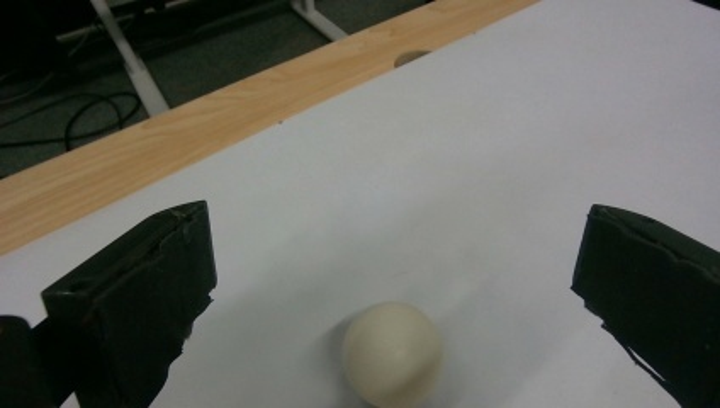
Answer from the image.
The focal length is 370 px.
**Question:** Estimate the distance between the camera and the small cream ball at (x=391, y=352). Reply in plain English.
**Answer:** About 131 millimetres from the camera.

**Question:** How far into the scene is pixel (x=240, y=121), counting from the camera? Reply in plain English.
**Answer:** Pixel (x=240, y=121) sits about 298 millimetres away.

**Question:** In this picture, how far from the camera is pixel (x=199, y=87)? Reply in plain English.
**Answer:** Approximately 1355 millimetres.

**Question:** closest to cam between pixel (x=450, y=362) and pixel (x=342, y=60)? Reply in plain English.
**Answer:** pixel (x=450, y=362)

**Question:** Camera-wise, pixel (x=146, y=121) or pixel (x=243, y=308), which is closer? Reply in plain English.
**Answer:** Pixel (x=243, y=308).

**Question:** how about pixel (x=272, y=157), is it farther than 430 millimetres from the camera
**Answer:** No.

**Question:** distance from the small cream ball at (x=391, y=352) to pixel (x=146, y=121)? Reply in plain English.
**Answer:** Somewhere around 278 millimetres.

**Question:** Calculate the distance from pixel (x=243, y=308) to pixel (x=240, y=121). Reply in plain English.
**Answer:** Roughly 172 millimetres in a straight line.

